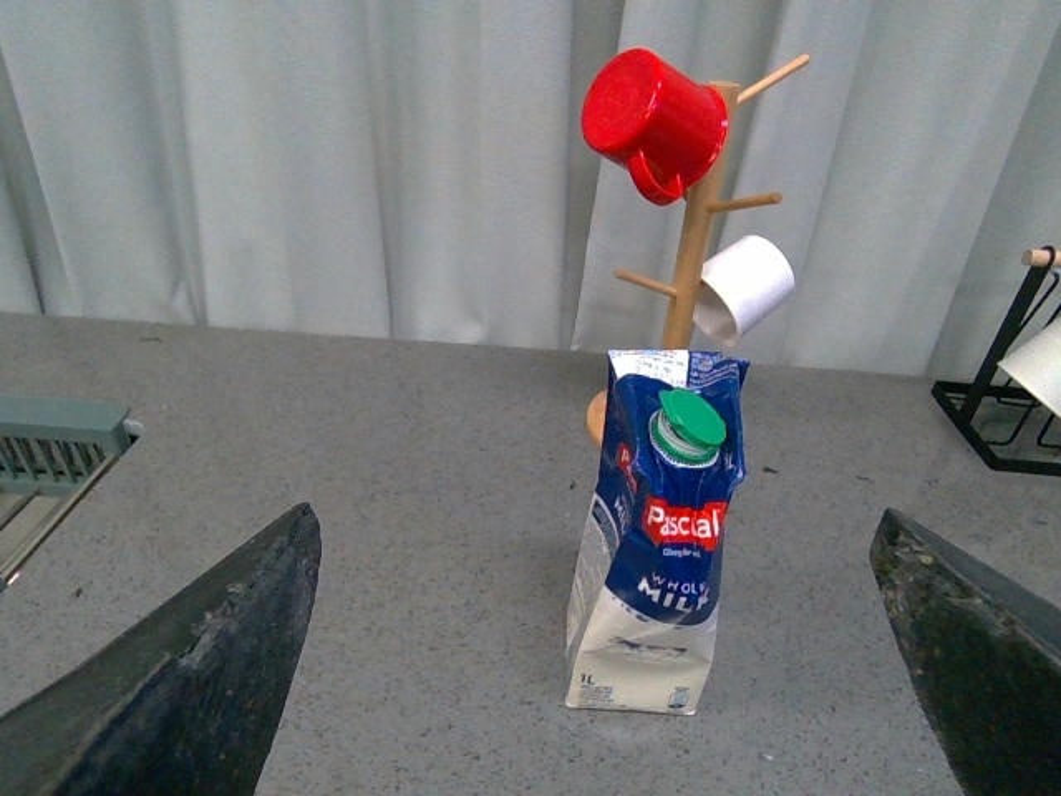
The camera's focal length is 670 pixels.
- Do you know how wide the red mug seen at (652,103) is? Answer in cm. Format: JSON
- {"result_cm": 9}
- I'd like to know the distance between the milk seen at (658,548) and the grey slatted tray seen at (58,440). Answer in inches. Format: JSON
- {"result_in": 21}
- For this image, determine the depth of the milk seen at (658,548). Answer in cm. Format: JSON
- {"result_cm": 28}
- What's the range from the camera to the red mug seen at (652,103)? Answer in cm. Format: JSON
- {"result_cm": 39}
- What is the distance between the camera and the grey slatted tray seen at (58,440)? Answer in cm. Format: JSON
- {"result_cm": 56}
